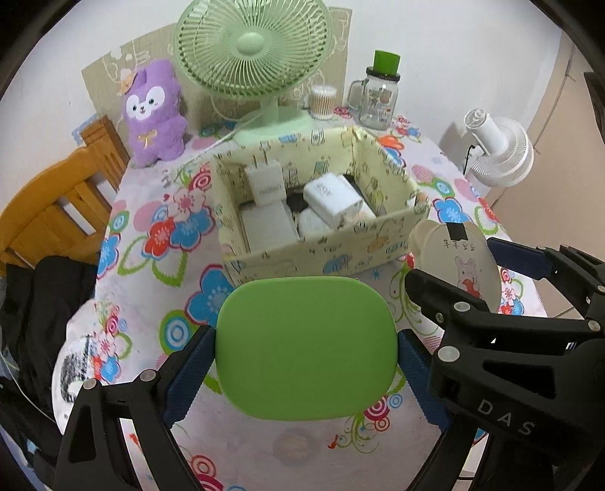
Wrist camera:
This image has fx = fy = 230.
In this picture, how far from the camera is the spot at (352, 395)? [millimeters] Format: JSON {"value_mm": 95}
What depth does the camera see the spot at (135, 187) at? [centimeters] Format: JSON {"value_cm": 35.0}
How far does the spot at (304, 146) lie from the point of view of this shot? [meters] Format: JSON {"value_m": 0.259}
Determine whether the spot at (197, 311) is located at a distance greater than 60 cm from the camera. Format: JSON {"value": false}
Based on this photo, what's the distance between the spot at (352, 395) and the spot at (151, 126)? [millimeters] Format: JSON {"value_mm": 495}
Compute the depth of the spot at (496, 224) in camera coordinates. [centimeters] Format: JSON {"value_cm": 32.1}
